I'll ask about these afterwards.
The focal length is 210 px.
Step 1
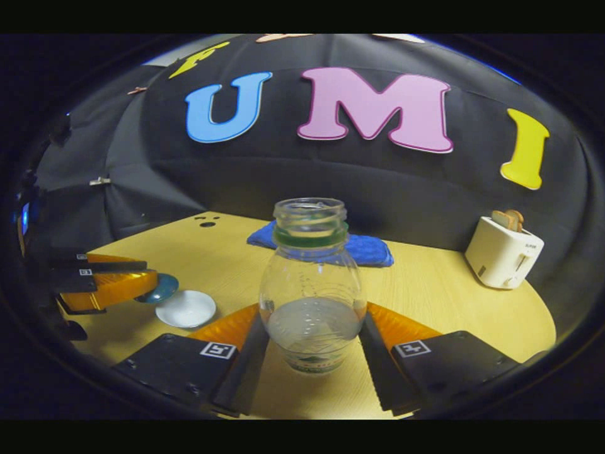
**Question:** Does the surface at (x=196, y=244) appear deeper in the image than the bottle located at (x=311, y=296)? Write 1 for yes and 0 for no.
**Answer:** 1

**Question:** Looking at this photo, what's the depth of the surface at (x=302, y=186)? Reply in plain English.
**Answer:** From the lens, the surface at (x=302, y=186) is about 51.4 cm away.

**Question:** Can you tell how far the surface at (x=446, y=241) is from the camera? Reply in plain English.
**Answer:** The camera is separated from the surface at (x=446, y=241) by 46.1 cm.

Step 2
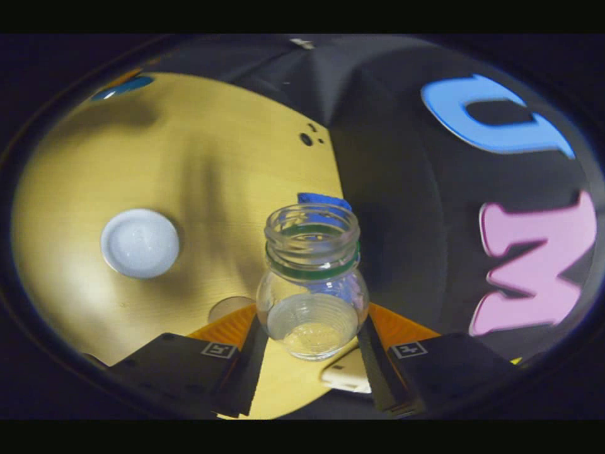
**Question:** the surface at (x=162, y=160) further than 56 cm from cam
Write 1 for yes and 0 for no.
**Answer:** 0

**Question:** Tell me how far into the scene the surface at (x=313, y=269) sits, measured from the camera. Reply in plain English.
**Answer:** From where the picture was taken, the surface at (x=313, y=269) is about 8.1 cm away.

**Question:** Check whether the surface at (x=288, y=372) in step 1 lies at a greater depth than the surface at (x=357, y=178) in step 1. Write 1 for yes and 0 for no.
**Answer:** 0

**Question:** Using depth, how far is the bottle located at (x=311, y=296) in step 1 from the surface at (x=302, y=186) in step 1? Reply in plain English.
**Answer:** The distance of the bottle located at (x=311, y=296) in step 1 from the surface at (x=302, y=186) in step 1 is about 45.2 cm.

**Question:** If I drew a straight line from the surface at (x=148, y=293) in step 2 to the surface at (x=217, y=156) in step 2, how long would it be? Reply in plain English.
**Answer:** The surface at (x=217, y=156) in step 2 lies at a distance from the surface at (x=148, y=293) in step 2 of about 25.4 cm.

